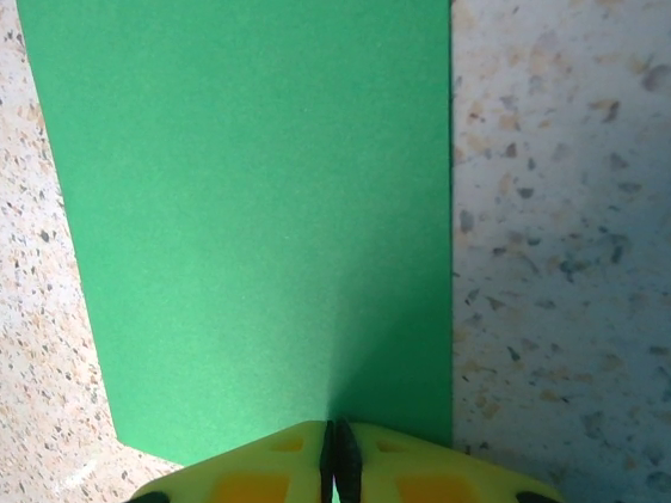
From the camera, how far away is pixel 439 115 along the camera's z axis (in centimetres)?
6.5

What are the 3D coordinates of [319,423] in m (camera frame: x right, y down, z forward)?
(-0.003, 0.032, 0.086)

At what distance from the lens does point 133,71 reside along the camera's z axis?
3.69 inches

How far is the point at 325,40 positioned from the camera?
71 millimetres

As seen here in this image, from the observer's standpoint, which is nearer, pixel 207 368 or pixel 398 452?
pixel 398 452

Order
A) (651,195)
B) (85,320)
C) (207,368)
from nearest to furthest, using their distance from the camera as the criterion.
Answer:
(651,195)
(207,368)
(85,320)

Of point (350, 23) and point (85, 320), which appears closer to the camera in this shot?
point (350, 23)

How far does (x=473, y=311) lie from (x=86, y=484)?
160 mm

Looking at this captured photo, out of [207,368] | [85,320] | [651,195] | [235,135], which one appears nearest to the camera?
[651,195]

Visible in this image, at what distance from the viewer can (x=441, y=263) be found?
0.07 metres

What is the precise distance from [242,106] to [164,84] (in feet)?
0.07

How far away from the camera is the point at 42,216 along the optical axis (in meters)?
0.13

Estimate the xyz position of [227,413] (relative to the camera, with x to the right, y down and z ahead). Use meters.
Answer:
(-0.025, 0.038, 0.107)

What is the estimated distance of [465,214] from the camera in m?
0.07

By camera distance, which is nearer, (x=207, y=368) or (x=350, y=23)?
(x=350, y=23)

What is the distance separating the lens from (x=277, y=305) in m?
0.09

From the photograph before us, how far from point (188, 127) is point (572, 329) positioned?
2.93 inches

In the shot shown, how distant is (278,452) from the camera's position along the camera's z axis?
75 millimetres

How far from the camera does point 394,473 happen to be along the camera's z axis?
0.222 feet

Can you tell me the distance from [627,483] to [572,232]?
3.7cm

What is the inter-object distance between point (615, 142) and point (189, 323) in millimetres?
88

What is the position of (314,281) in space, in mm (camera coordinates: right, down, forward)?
(-4, 5, 84)

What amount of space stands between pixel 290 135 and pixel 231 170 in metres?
0.01
